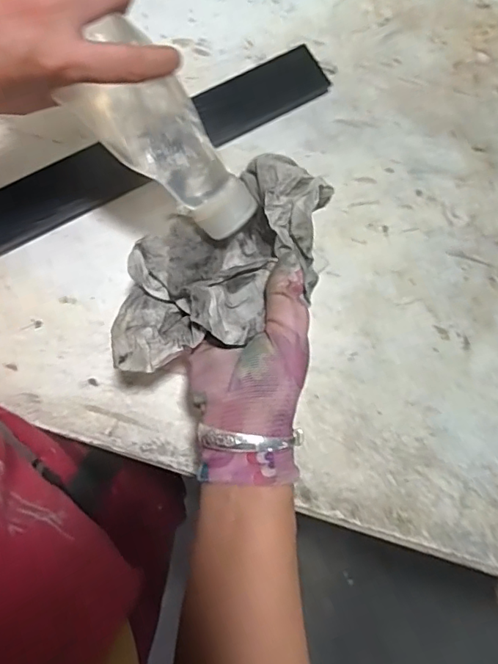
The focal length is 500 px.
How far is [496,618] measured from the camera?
4.684 feet

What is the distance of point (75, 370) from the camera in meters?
0.41

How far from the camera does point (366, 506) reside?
16.80 inches

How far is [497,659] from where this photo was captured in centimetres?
140.7

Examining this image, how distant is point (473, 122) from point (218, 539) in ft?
1.40

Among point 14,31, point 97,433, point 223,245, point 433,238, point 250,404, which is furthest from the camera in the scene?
point 433,238

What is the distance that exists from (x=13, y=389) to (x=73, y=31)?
0.28 meters

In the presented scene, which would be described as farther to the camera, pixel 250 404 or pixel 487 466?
pixel 487 466

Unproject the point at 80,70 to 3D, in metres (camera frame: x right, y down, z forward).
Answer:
(-0.087, -0.135, 0.239)

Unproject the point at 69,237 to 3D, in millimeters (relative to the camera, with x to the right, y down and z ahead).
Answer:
(-158, -84, 423)

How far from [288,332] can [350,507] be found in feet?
0.62

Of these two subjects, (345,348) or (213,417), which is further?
(345,348)

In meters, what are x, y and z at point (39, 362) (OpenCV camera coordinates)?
(-0.173, 0.024, 0.409)

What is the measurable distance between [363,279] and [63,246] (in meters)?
0.26

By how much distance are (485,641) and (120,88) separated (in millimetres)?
1602

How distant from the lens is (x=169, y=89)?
301mm

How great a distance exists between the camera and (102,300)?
418mm

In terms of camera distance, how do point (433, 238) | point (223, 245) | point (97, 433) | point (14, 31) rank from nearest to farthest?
point (14, 31), point (223, 245), point (97, 433), point (433, 238)

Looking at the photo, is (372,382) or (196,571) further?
(372,382)

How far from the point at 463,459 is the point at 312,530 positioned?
35.31 inches

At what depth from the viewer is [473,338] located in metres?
0.45

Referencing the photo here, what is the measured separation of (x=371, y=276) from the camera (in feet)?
1.47

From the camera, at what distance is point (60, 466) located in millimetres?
369
